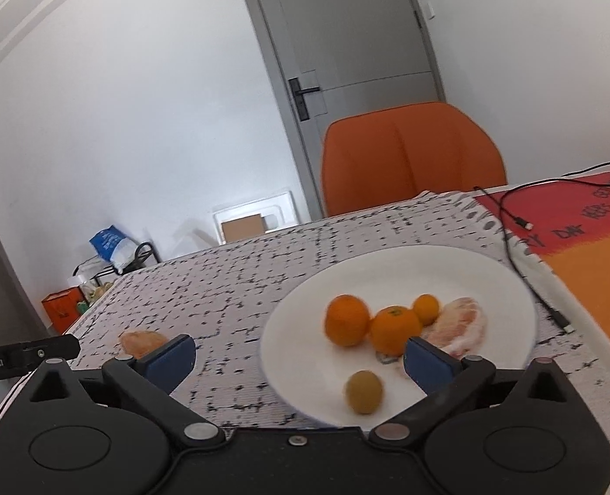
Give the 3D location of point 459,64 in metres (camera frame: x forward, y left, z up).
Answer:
(1.212, -0.714, 0.851)

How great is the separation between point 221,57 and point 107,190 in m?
1.095

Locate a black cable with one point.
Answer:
(507,251)

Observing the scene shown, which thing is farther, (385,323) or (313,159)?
(313,159)

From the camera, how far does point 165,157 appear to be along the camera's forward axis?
1723mm

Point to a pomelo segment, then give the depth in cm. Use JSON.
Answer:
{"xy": [460, 323], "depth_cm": 21.0}

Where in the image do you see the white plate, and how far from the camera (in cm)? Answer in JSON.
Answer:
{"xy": [484, 272], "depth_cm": 24.3}

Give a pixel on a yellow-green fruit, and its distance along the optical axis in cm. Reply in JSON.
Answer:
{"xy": [364, 391], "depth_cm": 18.2}

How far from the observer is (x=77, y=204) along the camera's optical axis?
6.037 feet

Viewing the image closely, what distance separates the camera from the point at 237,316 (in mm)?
345

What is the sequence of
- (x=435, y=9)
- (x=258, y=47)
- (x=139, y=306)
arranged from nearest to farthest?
1. (x=139, y=306)
2. (x=435, y=9)
3. (x=258, y=47)

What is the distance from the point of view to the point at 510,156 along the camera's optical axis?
1.069 meters

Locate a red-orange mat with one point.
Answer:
(584,251)

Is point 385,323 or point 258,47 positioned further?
point 258,47

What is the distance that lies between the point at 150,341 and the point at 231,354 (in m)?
0.087

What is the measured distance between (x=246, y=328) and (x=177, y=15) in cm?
187.9

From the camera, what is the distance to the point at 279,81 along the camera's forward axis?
1.531 meters

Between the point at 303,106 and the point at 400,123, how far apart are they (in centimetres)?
93.3

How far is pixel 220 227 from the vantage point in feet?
5.984

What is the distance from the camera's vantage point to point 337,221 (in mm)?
539

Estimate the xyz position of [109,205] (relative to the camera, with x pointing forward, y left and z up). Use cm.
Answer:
(184.4, 126.9, 28.7)

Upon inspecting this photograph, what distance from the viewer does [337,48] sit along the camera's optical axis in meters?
1.453
